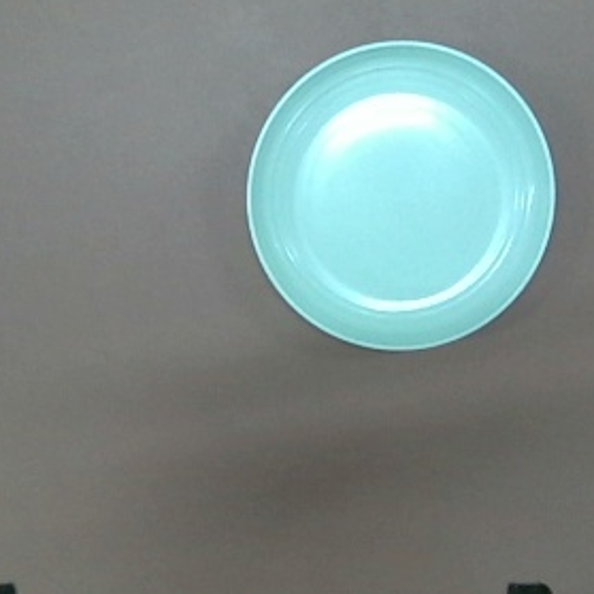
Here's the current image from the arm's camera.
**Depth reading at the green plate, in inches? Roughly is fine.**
21 in.

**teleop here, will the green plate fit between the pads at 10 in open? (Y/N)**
Y.

